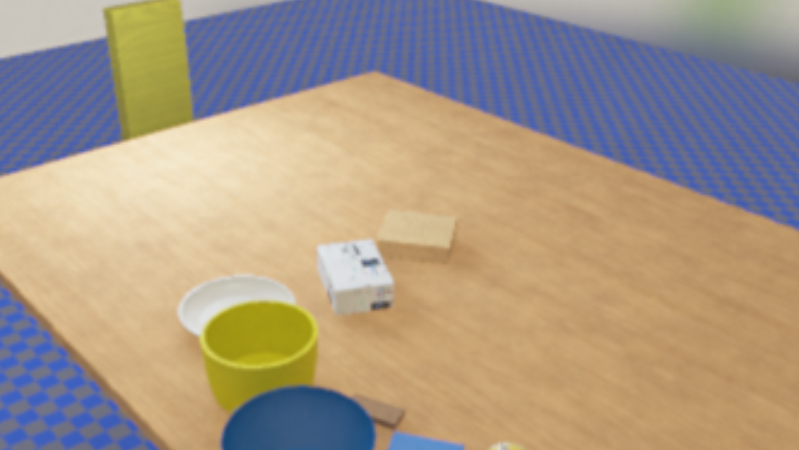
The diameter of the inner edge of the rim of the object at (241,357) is 13.9cm.
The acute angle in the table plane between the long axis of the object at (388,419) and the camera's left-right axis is 25 deg.
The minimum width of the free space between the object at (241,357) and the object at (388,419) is 5.2cm.
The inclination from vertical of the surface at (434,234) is 88 deg.
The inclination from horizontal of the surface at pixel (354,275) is 1 deg.
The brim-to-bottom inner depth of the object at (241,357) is 8.2cm.
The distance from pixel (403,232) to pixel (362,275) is 17.0cm.
